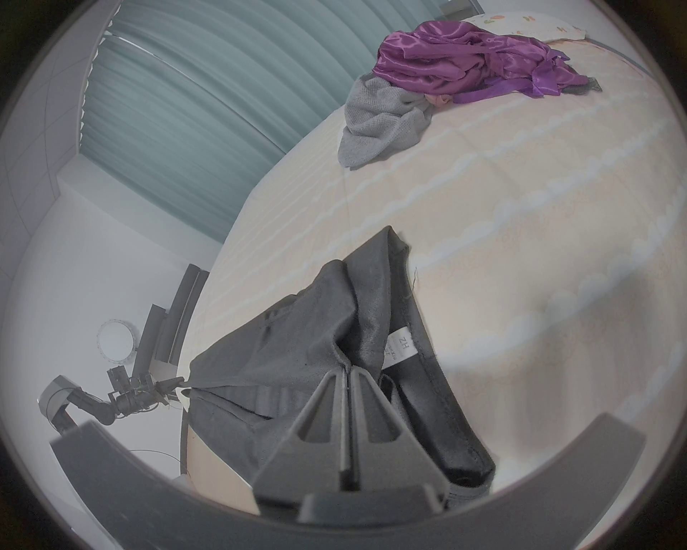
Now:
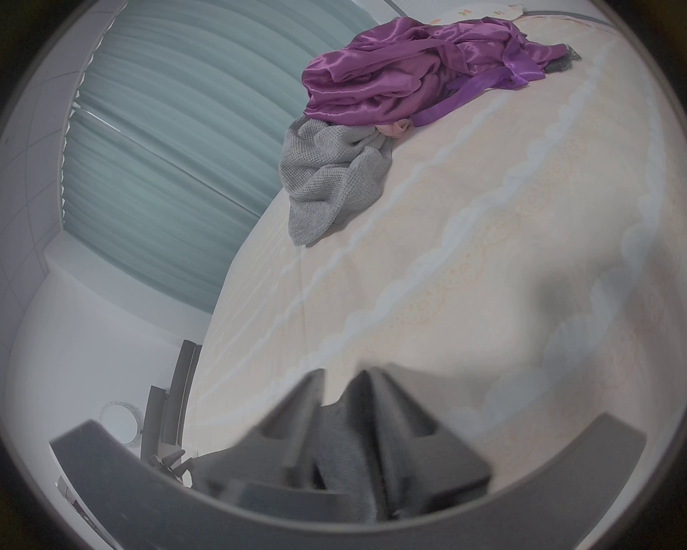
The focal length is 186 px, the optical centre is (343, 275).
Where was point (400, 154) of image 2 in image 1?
[437, 119]
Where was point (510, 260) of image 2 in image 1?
[483, 180]
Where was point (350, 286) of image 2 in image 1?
[389, 190]
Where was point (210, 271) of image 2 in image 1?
[225, 200]
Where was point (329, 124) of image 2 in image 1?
[391, 84]
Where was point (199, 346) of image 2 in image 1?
[203, 271]
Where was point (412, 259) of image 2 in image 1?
[432, 176]
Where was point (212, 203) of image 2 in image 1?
[239, 132]
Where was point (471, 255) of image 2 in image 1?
[464, 176]
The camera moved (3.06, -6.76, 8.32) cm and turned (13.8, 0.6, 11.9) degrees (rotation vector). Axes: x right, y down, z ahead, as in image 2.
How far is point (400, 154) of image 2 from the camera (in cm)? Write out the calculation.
Same point in image 1: (437, 119)
Lens distortion: too large to triangulate
Depth ≈ 18.1 cm
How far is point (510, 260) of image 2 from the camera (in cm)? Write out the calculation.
Same point in image 1: (483, 180)
Lens distortion: too large to triangulate
Depth ≈ 6.7 cm
